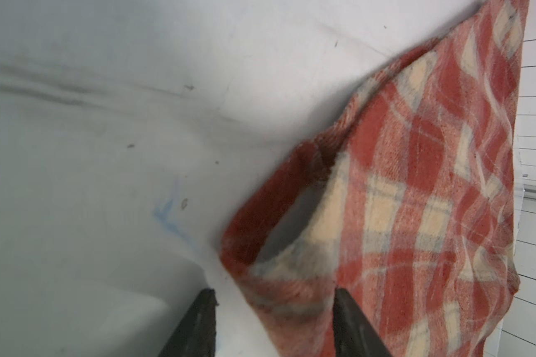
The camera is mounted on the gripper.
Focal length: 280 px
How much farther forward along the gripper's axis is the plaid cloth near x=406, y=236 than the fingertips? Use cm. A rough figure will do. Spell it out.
nine centimetres
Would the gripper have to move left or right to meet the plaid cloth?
right
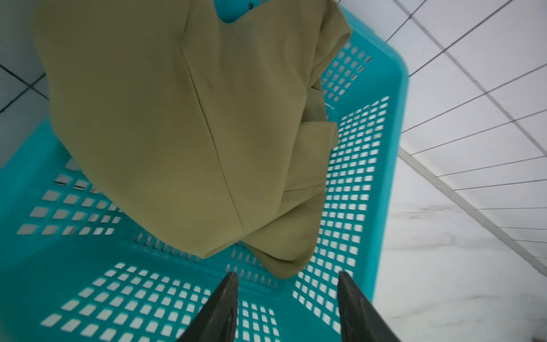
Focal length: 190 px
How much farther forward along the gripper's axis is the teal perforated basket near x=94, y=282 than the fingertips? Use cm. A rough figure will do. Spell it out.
three centimetres
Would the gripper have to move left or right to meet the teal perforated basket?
left
